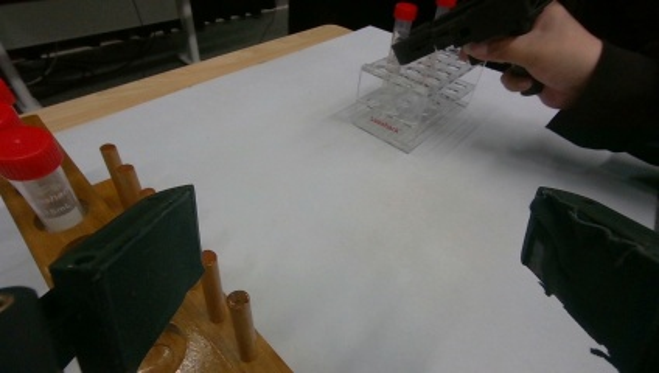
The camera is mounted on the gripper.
Q: Report the depth difference of point column 251, row 202 with respect to point column 20, row 149. Use millimeters. Tell me briefly.
A: It's 170 millimeters deeper.
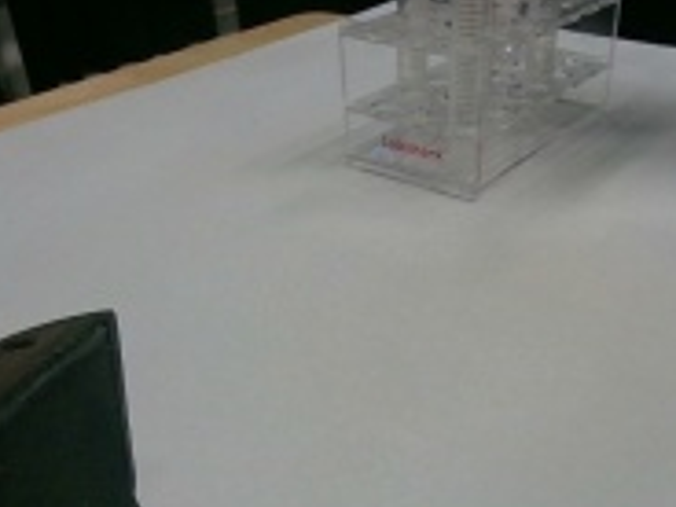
Q: Report the depth difference of point column 295, row 203 with respect to point column 244, row 328. Use millimeters. Tell me briefly.
A: It's 91 millimeters deeper.
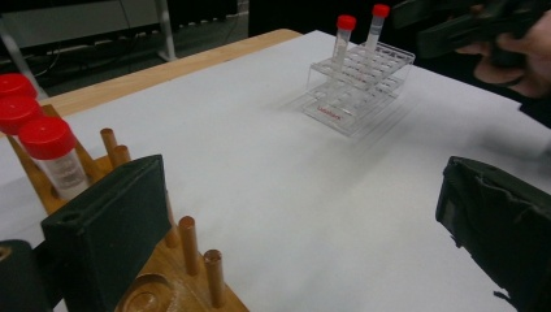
Q: Report the depth difference of point column 358, row 38 with respect to point column 282, row 83. Use millimeters. Tell me briefly.
A: It's 707 millimeters deeper.
